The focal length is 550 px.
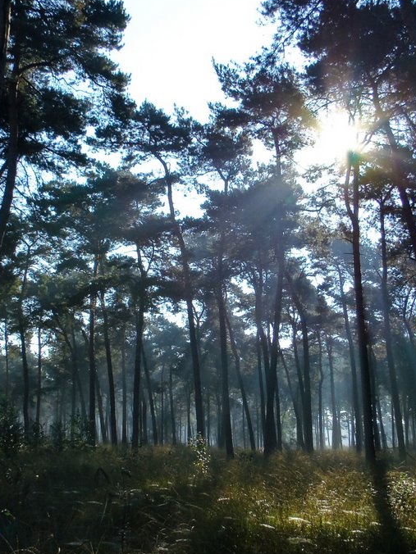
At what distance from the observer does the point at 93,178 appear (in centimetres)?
2402

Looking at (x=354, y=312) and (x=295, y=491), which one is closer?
(x=295, y=491)

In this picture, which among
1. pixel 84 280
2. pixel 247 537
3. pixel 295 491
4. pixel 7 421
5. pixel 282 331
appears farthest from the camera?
pixel 282 331

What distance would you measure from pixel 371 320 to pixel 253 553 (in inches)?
1140

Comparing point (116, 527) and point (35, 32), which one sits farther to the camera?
point (35, 32)

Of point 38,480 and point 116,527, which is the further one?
point 38,480

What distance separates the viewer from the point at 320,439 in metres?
44.7

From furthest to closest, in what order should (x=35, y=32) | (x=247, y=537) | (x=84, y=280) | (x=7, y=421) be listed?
(x=84, y=280), (x=7, y=421), (x=35, y=32), (x=247, y=537)

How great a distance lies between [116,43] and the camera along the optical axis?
507 inches

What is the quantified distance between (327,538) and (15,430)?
12274mm

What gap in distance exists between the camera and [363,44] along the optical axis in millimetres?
12568

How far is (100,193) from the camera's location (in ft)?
76.6

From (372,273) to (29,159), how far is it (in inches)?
942

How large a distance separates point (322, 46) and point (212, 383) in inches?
1375

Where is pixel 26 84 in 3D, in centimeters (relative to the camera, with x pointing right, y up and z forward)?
(-434, 459, 1333)

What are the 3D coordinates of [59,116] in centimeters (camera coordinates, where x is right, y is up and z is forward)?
(-348, 375, 1301)

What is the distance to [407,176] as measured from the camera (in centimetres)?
1679

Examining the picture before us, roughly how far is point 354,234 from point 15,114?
9671 millimetres

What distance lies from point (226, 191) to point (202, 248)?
682cm

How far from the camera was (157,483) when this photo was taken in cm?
840

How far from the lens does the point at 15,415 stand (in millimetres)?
16706

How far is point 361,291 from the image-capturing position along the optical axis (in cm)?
1614

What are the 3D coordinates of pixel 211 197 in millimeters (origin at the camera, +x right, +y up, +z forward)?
(133, 3239, 22507)
